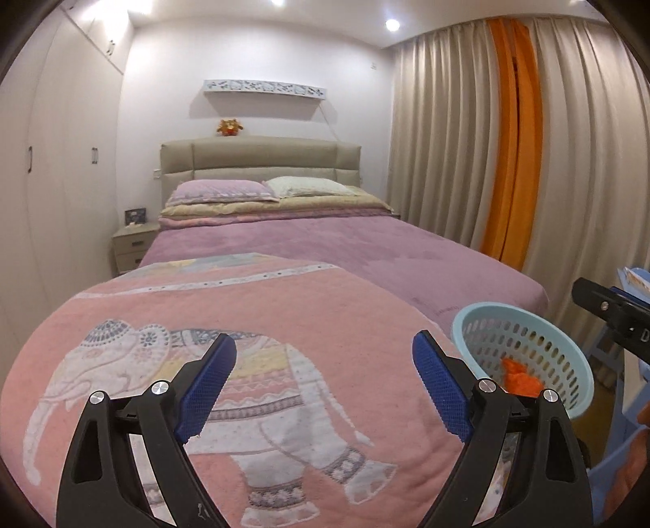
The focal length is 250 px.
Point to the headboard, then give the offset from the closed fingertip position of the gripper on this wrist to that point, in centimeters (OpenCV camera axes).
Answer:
[260, 161], offset (-55.2, -95.6, 180.4)

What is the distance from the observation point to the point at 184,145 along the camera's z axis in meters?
1.606

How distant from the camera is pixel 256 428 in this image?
155 mm

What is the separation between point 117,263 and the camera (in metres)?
1.513

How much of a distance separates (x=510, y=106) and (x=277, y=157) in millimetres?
1972

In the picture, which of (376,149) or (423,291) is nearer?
(423,291)

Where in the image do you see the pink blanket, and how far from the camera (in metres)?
(252, 309), 0.292 metres

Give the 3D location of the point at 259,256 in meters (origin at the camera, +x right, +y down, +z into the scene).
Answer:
(-0.121, -0.025, 0.444)

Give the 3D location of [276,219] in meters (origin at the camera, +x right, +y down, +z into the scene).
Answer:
(-0.315, -0.320, 1.545)

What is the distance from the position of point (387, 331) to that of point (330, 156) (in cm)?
223.0

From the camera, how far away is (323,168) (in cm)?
220.4

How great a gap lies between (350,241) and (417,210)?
1.416 m

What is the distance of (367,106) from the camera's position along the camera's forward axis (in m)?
2.264

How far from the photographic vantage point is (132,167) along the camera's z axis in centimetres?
157.0

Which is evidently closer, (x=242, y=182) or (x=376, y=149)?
(x=242, y=182)

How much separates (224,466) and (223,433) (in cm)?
2.9

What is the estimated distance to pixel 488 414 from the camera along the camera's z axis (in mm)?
51

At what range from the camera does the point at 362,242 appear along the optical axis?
1.212 metres

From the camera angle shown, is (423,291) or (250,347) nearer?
(250,347)
